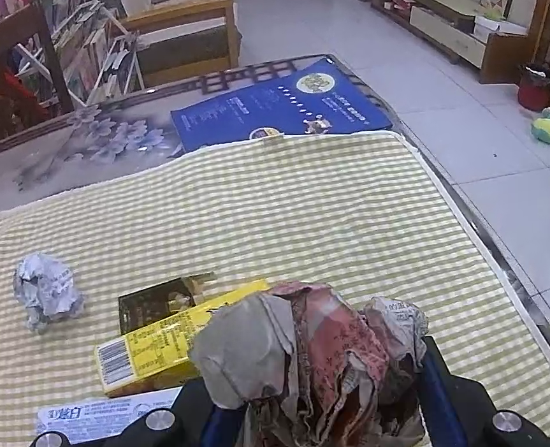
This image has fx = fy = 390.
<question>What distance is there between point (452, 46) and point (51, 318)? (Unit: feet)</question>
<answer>About 9.2 feet, straight-line.</answer>
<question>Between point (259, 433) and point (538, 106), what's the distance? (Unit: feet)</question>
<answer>Straight line: 8.2 feet.</answer>
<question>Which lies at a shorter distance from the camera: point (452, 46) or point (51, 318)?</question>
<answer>That would be point (51, 318).</answer>
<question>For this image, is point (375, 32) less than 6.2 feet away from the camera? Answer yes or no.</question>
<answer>no</answer>
